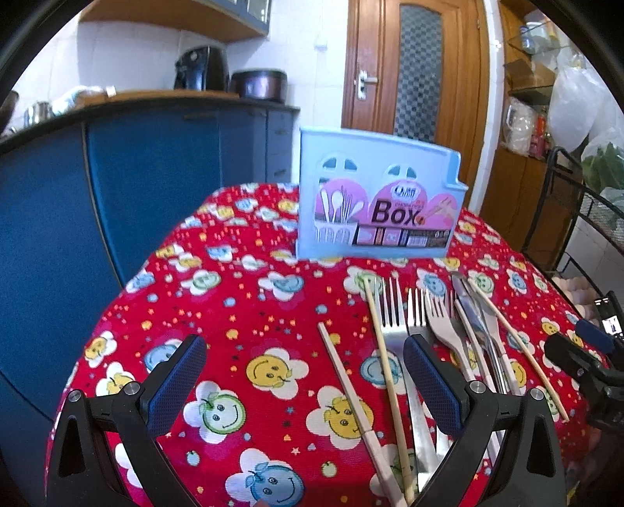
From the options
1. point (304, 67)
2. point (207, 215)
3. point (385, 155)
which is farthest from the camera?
point (304, 67)

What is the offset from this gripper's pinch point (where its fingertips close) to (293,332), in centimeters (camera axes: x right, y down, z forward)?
(-1.0, 1.3, 4.2)

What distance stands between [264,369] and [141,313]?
0.390ft

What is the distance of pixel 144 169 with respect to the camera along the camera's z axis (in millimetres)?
430

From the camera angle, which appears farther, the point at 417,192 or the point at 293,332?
the point at 417,192

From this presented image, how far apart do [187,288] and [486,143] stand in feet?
5.295

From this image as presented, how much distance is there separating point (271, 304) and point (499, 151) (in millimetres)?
1428

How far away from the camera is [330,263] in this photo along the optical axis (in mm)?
231

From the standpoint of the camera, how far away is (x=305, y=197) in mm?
224

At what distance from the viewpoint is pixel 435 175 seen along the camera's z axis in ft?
0.668

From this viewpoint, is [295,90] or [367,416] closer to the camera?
[367,416]

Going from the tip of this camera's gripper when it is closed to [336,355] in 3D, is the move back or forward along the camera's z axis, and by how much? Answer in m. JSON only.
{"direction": "forward", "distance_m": 0.021}

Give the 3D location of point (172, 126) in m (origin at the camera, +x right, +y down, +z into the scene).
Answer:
(-0.341, -0.356, 0.466)

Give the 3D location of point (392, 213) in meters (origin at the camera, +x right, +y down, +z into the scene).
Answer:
(0.084, -0.053, 0.224)

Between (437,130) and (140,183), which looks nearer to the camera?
(140,183)

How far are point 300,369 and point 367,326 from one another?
2.58 inches

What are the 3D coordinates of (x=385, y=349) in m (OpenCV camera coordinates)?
(0.054, 0.057, 0.153)

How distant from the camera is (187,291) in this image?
19.3 cm

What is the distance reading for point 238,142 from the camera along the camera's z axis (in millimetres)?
797

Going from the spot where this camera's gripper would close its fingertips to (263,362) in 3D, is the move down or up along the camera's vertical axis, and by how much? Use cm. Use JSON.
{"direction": "down", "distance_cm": 2.8}

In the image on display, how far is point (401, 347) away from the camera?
164 millimetres

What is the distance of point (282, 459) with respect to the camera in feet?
0.313

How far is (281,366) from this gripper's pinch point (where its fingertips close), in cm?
3.7

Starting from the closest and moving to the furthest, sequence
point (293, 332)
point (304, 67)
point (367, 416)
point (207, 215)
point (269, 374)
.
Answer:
point (367, 416), point (269, 374), point (293, 332), point (207, 215), point (304, 67)

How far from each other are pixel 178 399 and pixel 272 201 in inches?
14.64

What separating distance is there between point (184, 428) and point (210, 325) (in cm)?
8.3

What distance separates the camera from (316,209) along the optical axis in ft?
0.740
